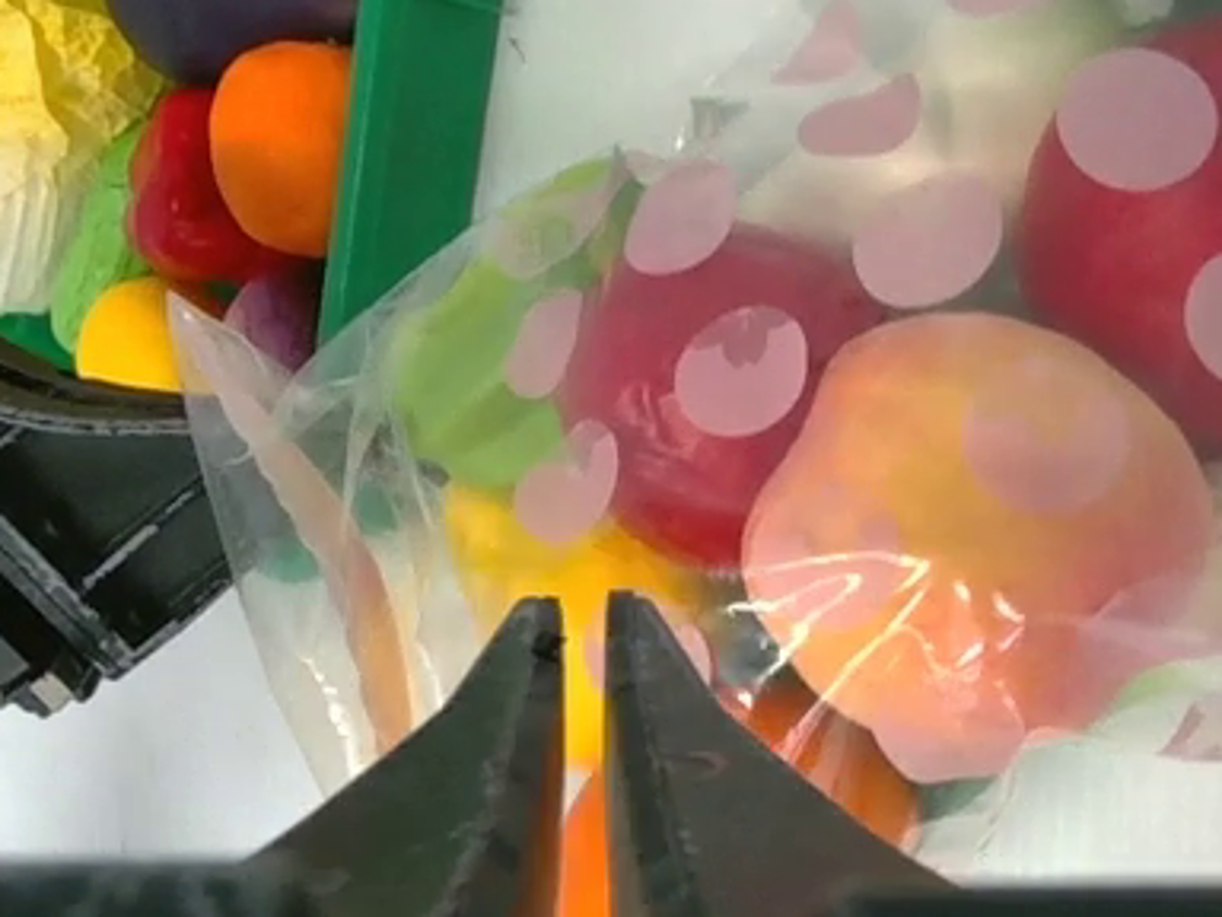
Please estimate the real-world length of the orange @ (278, 113), taking its longest visible dimension. Tell me briefly. Somewhere around 64 mm.
